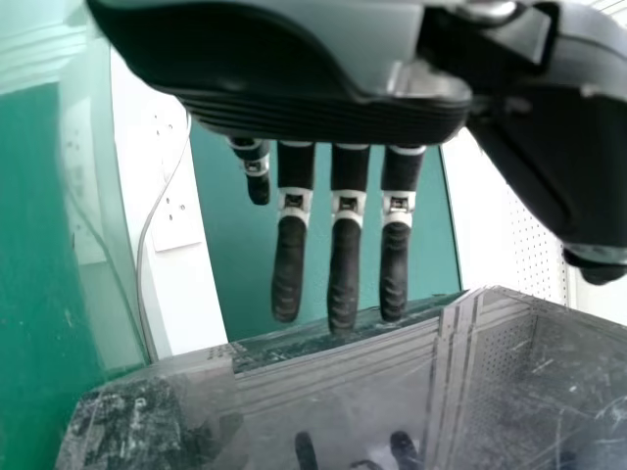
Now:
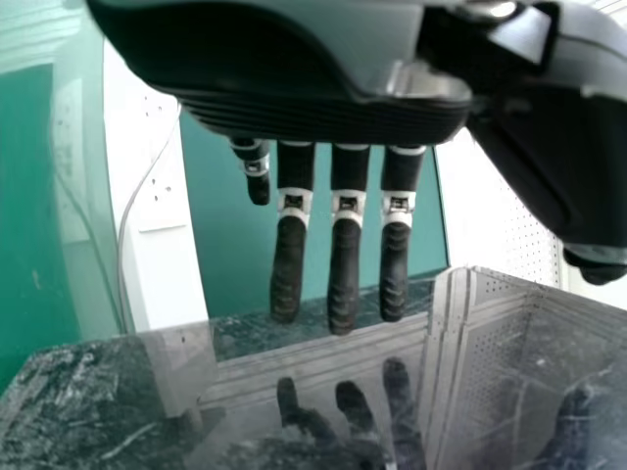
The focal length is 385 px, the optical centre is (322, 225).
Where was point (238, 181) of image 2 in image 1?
hidden
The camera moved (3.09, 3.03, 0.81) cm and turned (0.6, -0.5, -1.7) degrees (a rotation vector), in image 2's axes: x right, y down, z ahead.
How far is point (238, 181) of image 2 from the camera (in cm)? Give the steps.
In image 1: hidden, so can't triangulate
Depth ≈ 66.5 cm
